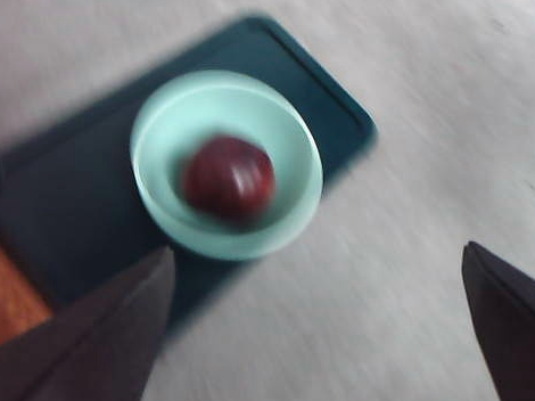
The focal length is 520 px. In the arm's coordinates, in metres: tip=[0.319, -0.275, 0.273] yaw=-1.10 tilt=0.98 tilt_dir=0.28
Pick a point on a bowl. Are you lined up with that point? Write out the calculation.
Bowl: at (182, 117)
Spot straight below the gripper: (216, 399)
Offset right in the image ≈ -0.048 m
Offset up in the image ≈ 0.170 m
Image right, in the arm's axes = (cos(yaw), sin(yaw)) = (cos(-1.10), sin(-1.10)) = (0.454, -0.891)
Image up, in the arm's axes = (-sin(yaw), cos(yaw)) = (0.891, 0.454)
Move = offset right * image right + offset up * image up = -0.048 * (0.454, -0.891) + 0.170 * (0.891, 0.454) = (0.130, 0.120) m
Goal = tip + move = (0.319, -0.275) + (0.130, 0.120) = (0.449, -0.155) m
Length of the move = sqrt(0.130^2 + 0.120^2) = 0.177 m
Lined up (within 0.02 m)? 0.177 >= 0.02, so no
